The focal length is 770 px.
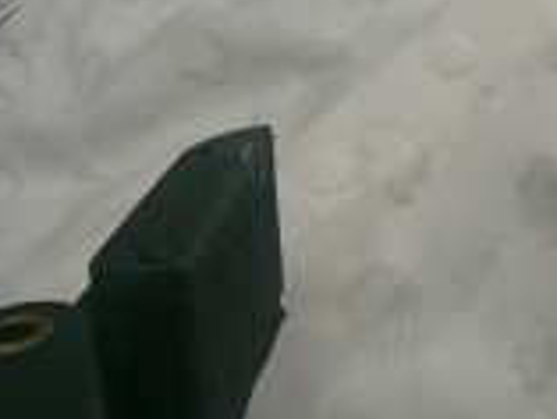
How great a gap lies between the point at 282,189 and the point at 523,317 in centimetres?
5.2

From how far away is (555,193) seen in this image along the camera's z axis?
0.142 m

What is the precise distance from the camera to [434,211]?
14.4 cm

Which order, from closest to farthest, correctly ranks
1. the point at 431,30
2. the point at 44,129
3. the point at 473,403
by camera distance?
the point at 473,403 → the point at 431,30 → the point at 44,129

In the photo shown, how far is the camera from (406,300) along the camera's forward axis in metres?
0.141

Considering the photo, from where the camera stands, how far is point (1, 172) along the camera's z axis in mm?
221

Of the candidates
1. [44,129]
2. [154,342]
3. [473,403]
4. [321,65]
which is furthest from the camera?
[44,129]

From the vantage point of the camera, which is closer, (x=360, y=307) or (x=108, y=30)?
(x=360, y=307)

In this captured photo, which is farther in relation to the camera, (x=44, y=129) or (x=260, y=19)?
(x=44, y=129)

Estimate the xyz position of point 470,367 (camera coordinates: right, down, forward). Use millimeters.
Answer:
(35, 29, 136)

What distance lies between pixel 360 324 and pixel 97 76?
111 millimetres

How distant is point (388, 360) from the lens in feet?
0.455

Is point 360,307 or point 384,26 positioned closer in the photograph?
point 360,307

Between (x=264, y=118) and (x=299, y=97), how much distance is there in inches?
0.43

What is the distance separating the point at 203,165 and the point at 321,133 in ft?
0.197

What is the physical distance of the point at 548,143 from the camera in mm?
145

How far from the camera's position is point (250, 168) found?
0.098 meters

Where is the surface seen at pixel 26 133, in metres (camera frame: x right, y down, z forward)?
(-0.064, -0.020, 0.218)

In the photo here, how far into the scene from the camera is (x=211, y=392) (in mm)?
81

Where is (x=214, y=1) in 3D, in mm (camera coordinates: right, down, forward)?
(-16, -55, 210)

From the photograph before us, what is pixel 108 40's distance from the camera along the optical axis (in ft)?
0.724

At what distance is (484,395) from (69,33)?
156 millimetres

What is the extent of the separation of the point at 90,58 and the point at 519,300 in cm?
13.7
